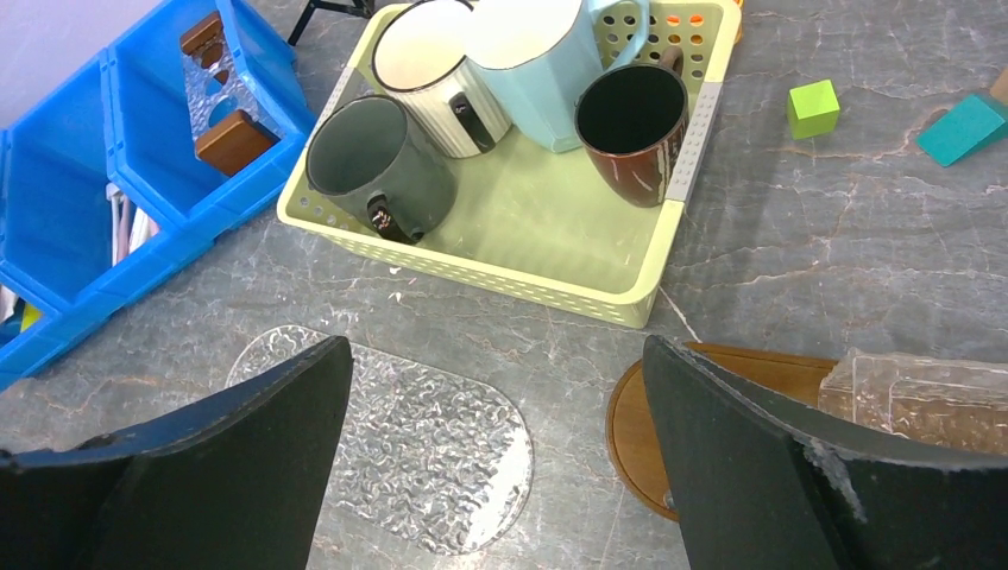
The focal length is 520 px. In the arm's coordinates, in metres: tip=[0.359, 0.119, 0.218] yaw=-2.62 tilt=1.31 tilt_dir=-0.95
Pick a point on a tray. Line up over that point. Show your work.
Tray: pixel (543, 240)
Spot straight below the gripper: (605, 427)
Error right in the picture ≈ -0.040 m
Error up in the picture ≈ 0.144 m
Picture right, in the arm's axes = (cos(yaw), sin(yaw)) = (cos(-2.62), sin(-2.62)) = (-0.867, -0.498)
Picture up, in the arm's axes = (-sin(yaw), cos(yaw)) = (0.498, -0.867)
Move = error right × picture right + error up × picture up = -0.040 × (-0.867, -0.498) + 0.144 × (0.498, -0.867) = (0.106, -0.105) m
Target = tip + move = (0.359, 0.119) + (0.106, -0.105) = (0.465, 0.014) m
Distance to move = √(0.106² + (-0.105)²) = 0.149 m
Lined up already (within 0.02 m)? 0.149 ≥ 0.02, so no
